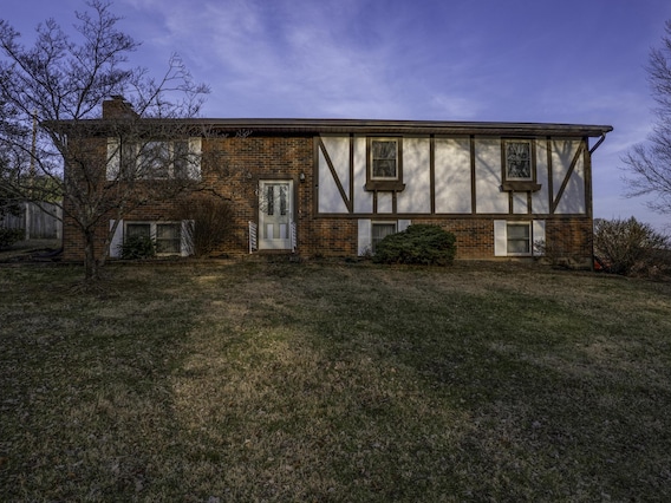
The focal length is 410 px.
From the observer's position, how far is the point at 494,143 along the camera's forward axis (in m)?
12.3

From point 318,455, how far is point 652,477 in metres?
2.30

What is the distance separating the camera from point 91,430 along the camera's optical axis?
3115mm

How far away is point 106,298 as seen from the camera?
6.78 meters

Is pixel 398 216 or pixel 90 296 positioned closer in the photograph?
pixel 90 296

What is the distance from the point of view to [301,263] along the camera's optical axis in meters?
10.7

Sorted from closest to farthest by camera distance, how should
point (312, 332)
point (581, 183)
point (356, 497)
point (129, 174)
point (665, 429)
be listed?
point (356, 497) → point (665, 429) → point (312, 332) → point (129, 174) → point (581, 183)

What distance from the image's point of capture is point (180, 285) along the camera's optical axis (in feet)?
26.0

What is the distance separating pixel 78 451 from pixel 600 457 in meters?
3.71

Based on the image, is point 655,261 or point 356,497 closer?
point 356,497

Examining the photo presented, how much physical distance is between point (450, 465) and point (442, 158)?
10.6m

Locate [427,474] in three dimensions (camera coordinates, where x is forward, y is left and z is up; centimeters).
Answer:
(277, -62, -149)

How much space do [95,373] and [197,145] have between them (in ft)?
22.6

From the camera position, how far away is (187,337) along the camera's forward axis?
5001 millimetres

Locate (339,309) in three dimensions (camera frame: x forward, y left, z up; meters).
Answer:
(6.41, -0.07, -0.90)

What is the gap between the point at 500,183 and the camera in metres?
12.3

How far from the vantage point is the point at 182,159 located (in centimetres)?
714

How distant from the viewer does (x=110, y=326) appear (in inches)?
211

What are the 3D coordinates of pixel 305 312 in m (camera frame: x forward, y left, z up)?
(6.20, 0.45, -0.91)

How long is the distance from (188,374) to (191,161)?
435 centimetres

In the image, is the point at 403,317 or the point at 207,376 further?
the point at 403,317

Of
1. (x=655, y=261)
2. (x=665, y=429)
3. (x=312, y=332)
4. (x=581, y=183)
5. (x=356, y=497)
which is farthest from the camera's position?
(x=581, y=183)

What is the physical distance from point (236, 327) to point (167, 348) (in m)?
0.94
